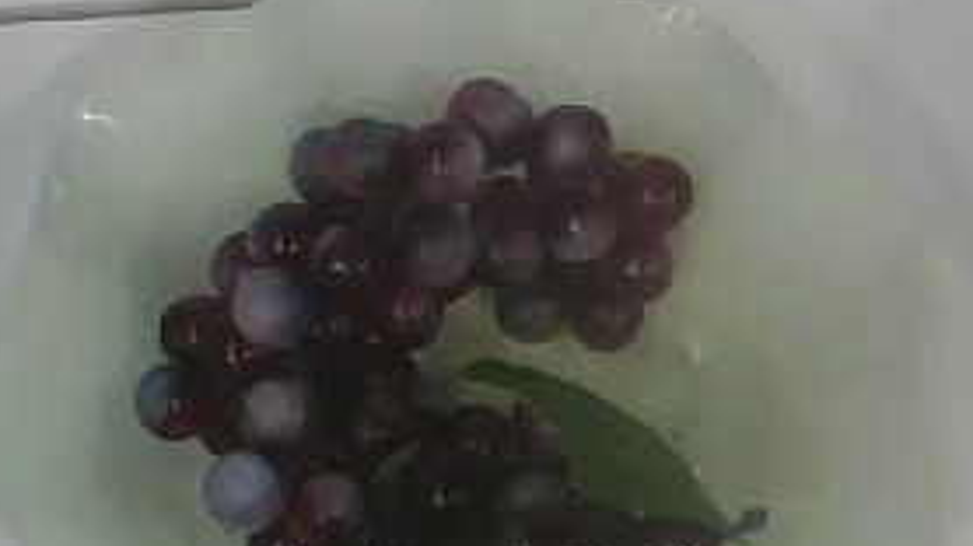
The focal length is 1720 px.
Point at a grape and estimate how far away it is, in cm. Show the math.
Location: (481, 103)
Edges: (462, 86), (524, 148)
Apparent size = √((524 − 462)² + (148 − 86)²) = 88 px
True size ≈ 1.9 cm
Distance from the camera = focal length × true size / apparent size = 1720 × 1.9 / 88 = 37.1 cm
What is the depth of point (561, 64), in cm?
41.0
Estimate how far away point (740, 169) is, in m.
0.415
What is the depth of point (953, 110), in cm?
46.4
